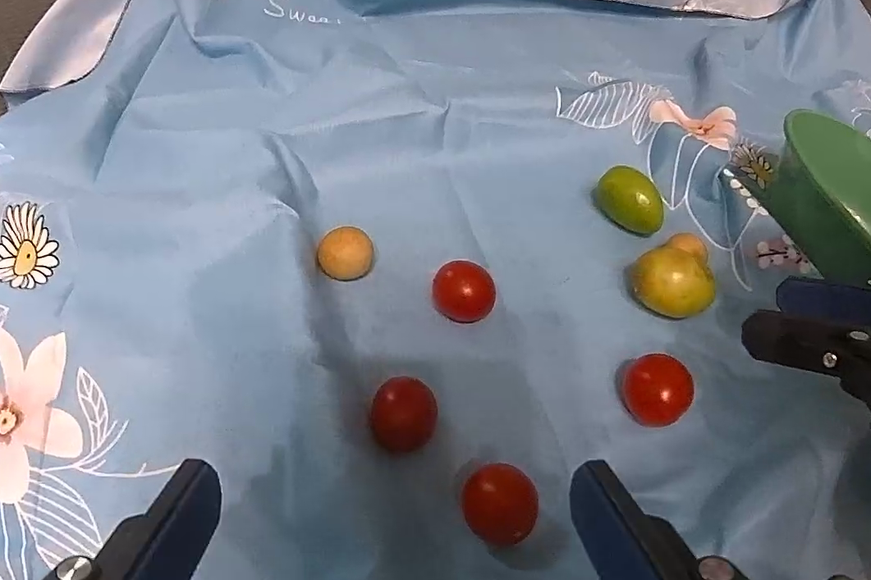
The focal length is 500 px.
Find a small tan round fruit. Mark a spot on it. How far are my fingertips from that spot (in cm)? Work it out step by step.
Where the fingertips would meet: pixel (400, 463), depth ≈ 13.1 cm
Small tan round fruit: pixel (347, 248), depth ≈ 23.5 cm
Ahead = object depth - fingertip depth = 23.5 - 13.1 = 10.4 cm
Right of the fingertips ≈ -2.5 cm
Down from the fingertips ≈ -7.4 cm
Total distance = √(ahead² + right² + down²) = √(10.4² + (-2.5)² + (-7.4)²) = 13.0 cm
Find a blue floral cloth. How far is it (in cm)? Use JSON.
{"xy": [105, 301], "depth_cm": 22.8}
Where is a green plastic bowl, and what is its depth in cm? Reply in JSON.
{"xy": [817, 182], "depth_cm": 20.4}
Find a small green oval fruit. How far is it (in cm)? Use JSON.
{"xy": [630, 201], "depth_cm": 26.3}
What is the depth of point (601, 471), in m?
0.103
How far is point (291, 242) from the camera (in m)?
0.221
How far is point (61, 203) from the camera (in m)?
0.245
